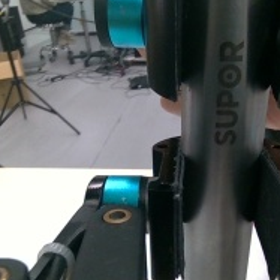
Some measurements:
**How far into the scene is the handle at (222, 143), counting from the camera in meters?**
0.08 m

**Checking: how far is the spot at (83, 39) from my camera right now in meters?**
4.22 m

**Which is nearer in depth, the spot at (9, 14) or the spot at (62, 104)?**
the spot at (62, 104)

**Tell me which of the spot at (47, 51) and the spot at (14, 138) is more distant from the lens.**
the spot at (47, 51)

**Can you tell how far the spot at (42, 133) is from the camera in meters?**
2.34 m

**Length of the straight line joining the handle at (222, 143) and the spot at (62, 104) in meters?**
2.83 m

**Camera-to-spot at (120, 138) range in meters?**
2.19 m

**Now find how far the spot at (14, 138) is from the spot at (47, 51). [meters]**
2.29 m

